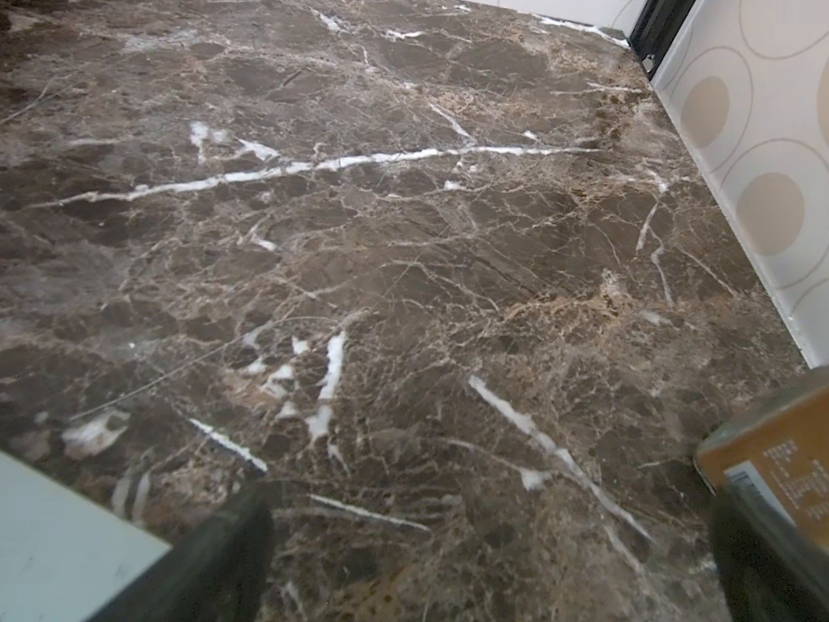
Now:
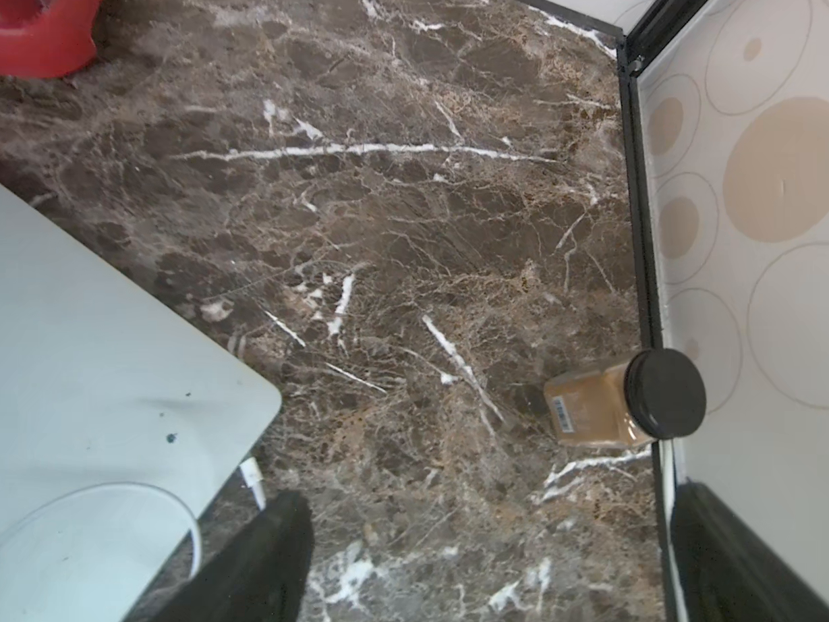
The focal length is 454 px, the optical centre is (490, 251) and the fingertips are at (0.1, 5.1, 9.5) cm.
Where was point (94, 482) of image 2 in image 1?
out of view
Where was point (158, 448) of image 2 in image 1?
out of view
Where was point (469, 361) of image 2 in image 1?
[562, 439]
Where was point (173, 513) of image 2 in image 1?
out of view
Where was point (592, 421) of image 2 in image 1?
out of view
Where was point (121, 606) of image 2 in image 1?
out of view
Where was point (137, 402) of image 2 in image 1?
out of view
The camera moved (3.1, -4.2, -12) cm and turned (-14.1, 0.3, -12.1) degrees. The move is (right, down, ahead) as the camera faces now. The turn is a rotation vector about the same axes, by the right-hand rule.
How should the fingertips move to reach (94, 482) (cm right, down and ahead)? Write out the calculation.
Match in image 1: out of view, so can't triangulate
Estimated depth ~ 21.5 cm
Right of the camera ~ -18.8 cm
Down from the camera ~ 10.2 cm
From the fingertips = (right, down, depth) - fingertips = (-18.8, 10.2, 21.5) - (0.1, 5.1, 9.5) = (-18.9, 5.1, 12.0) cm
Between the fingers? no
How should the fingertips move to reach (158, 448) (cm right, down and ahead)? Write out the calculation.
Match in image 1: out of view, so can't triangulate
Estimated depth ~ 22.7 cm
Right of the camera ~ -16.7 cm
Down from the camera ~ 9.2 cm
From the fingertips = (right, down, depth) - fingertips = (-16.7, 9.2, 22.7) - (0.1, 5.1, 9.5) = (-16.8, 4.1, 13.2) cm
Between the fingers? no
